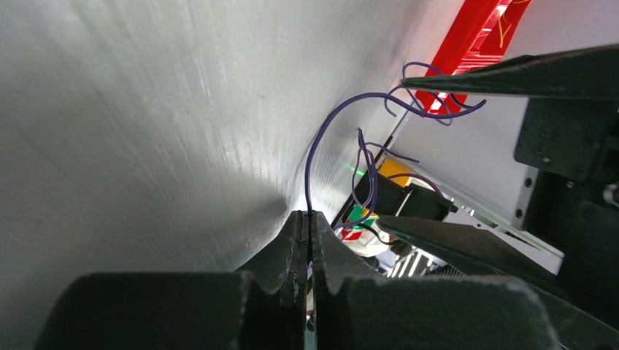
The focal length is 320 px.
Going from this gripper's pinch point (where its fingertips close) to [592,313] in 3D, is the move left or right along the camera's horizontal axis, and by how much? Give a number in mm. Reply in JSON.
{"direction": "right", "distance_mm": 122}

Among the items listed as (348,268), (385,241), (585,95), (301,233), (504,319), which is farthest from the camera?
(385,241)

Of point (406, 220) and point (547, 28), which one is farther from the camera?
point (547, 28)

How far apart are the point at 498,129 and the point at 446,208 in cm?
31.6

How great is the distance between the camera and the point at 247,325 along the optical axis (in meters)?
0.031

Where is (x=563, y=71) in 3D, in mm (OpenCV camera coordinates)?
(111, -45, 135)

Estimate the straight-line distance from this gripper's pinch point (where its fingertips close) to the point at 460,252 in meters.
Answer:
0.089

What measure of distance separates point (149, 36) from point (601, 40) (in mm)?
657

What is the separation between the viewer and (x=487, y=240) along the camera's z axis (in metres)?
0.179

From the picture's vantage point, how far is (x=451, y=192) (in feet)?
2.641

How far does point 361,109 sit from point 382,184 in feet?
1.045

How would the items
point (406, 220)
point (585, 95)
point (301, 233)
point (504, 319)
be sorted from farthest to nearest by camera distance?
point (406, 220), point (585, 95), point (301, 233), point (504, 319)

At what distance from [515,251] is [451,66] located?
331mm

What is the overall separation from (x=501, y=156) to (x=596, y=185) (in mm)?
618

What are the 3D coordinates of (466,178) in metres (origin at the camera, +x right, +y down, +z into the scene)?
(0.381, 0.010, 0.768)

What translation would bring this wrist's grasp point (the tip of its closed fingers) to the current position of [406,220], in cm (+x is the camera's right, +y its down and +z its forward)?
(6.1, 1.1, 4.8)

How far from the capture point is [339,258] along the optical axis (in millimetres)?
84

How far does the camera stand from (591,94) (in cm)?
12.9

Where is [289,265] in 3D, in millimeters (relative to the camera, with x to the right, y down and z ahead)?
(-6, 23, 79)

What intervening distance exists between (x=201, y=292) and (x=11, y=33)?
2.9 centimetres

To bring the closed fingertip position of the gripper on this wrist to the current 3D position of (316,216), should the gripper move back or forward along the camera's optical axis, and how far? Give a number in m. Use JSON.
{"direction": "back", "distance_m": 0.022}

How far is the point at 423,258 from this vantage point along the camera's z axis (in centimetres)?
48.3

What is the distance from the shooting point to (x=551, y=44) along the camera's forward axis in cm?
50.6

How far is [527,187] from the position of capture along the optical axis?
0.636 ft

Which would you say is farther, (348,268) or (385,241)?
(385,241)

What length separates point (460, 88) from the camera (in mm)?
161

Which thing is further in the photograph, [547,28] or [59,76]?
[547,28]
